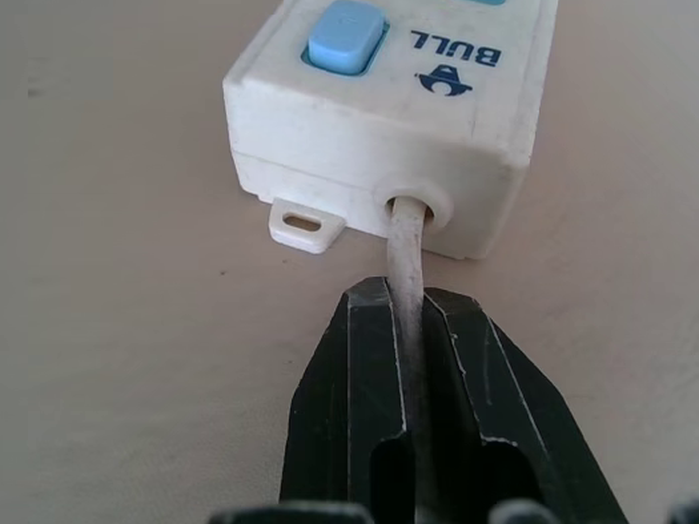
Relative to the camera, the spot at (252,127) sits at a depth of 12 cm.
A string stretched from the spot at (262,140) to the spot at (491,432) would measure 8 cm.
Between the spot at (384,127) and the spot at (165,367), the distance is 7 cm.
The spot at (262,140) appears at a camera distance of 12 cm.
Judging by eye, the spot at (165,367) is 11 cm from the camera.
